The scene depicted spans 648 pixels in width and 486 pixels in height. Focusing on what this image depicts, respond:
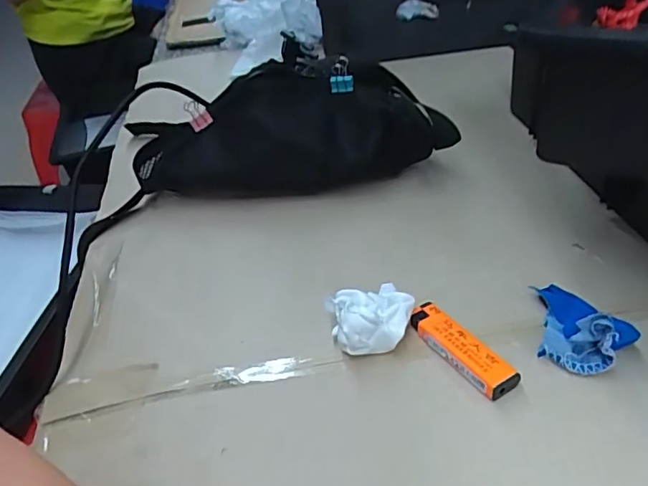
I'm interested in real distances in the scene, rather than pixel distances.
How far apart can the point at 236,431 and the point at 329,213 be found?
24.1 centimetres

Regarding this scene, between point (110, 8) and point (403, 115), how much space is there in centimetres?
96.1

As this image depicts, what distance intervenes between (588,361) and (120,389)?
0.968ft

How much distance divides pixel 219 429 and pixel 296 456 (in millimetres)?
51

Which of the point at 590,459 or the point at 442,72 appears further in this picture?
the point at 442,72

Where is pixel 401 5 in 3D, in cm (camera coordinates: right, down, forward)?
(11.2, -34.7, 80.6)

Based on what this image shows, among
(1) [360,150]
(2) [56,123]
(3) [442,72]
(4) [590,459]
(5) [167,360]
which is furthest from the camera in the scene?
(2) [56,123]

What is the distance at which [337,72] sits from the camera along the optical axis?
0.488 meters

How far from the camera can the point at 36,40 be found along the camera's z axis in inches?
46.83

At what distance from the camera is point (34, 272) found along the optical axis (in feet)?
3.096

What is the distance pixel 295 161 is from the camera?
486 millimetres

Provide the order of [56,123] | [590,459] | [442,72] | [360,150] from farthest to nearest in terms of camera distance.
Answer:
[56,123]
[442,72]
[360,150]
[590,459]

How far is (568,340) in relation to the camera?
0.339 m

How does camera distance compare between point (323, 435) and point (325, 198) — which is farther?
point (325, 198)

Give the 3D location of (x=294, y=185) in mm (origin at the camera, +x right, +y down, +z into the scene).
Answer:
(-27, -53, 507)

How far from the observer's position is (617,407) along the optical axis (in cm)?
32.0

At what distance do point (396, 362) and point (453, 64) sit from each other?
1.795 feet

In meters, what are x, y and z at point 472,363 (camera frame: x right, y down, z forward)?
(0.091, 0.074, 0.337)

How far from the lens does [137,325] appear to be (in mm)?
402

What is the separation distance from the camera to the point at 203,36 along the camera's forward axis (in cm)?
87.3

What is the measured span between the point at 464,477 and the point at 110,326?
26.6cm

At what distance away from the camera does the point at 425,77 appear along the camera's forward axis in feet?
2.502

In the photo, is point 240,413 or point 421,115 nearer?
point 240,413
